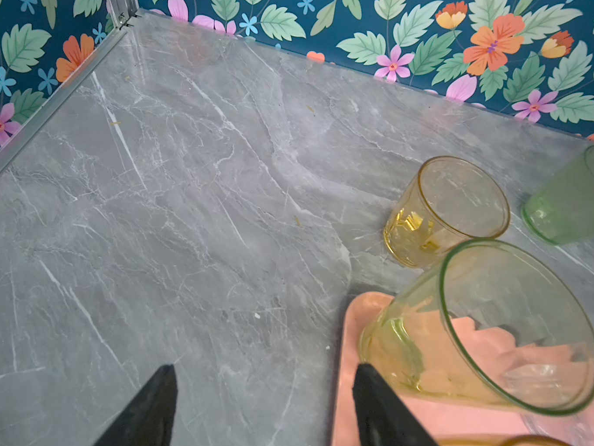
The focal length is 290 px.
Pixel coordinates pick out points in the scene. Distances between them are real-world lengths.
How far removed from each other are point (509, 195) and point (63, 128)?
1.902ft

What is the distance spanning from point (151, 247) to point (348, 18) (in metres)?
0.439

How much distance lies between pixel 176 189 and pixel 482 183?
312 millimetres

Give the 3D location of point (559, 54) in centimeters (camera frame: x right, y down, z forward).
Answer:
(38.7, -23.5, 47.2)

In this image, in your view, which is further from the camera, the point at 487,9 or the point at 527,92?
the point at 527,92

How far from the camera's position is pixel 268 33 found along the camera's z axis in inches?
19.68

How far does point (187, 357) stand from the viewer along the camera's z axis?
247 mm

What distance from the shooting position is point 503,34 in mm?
459

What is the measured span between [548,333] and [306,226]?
0.207m

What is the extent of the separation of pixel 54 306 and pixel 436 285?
29.8 cm

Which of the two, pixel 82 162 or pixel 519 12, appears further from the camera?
pixel 519 12

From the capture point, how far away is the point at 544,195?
0.380 metres

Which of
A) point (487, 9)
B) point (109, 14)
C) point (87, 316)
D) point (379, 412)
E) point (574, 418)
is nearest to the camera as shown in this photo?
point (379, 412)

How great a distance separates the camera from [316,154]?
0.388 meters

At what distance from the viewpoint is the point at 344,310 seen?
0.298 m

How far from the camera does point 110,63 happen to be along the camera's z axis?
1.274 ft

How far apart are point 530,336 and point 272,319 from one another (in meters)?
0.185

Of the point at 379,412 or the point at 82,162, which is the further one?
the point at 82,162

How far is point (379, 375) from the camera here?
0.090m

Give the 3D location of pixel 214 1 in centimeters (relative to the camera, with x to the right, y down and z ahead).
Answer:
(-14.1, -34.8, 47.1)

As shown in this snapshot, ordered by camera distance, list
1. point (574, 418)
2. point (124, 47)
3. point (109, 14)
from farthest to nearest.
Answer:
point (109, 14) → point (124, 47) → point (574, 418)

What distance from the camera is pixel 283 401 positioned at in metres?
0.249

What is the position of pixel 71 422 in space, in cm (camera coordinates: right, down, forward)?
(-17.0, 14.0, 20.8)
